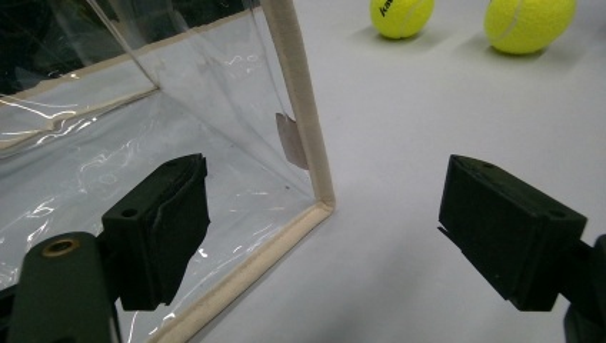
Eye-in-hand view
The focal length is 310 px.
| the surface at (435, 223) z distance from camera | 16.8 cm |
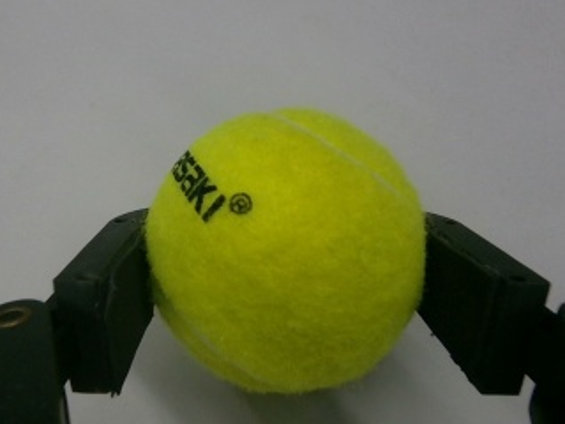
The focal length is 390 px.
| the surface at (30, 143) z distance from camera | 14.0 cm |
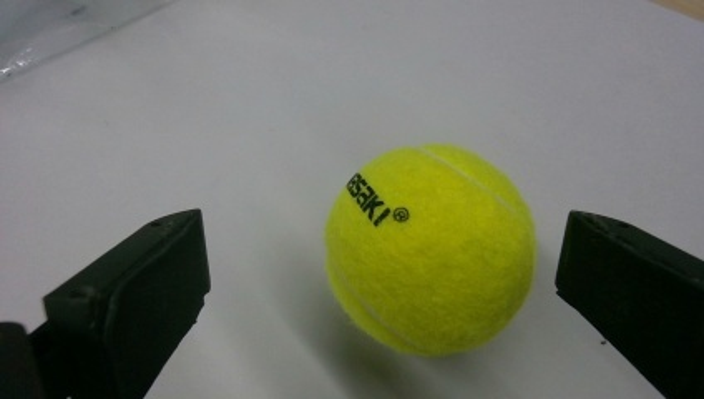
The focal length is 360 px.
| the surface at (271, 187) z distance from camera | 17.1 cm |
